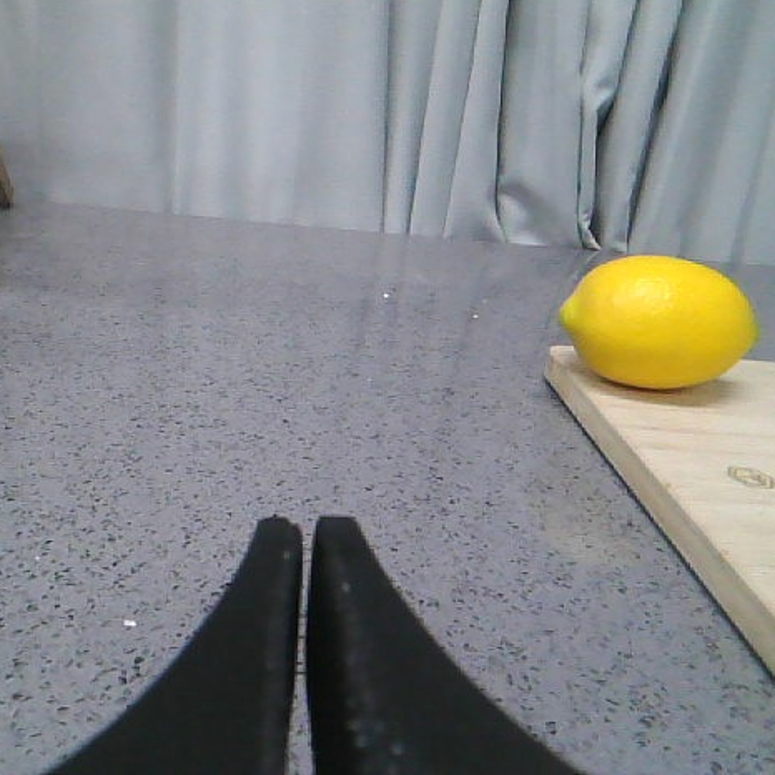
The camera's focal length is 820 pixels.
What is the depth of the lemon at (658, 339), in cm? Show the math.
True span ≈ 6.2 cm
Opposite edges: (658, 256), (658, 388)
Apparent span = 388 - 256 = 132 px
Depth = focal length × true span / apparent span = 820 × 6.2 / 132 = 38.5 cm
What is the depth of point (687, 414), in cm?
38.2
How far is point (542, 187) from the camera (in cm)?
76.2
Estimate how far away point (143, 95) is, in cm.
73.5
